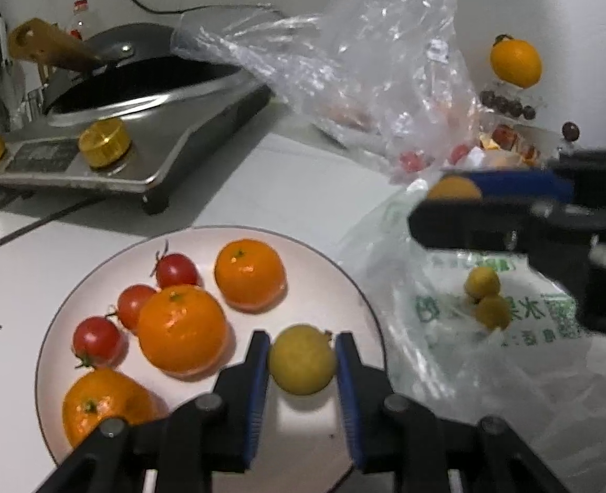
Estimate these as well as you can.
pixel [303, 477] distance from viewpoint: 10.9cm.
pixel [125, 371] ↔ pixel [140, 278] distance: 6.0cm.
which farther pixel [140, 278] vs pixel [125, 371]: Pixel [140, 278].
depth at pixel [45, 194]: 30.2cm.
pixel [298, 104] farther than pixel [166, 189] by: 8.8cm.
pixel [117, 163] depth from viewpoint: 20.2cm.
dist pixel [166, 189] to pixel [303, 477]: 25.3cm.
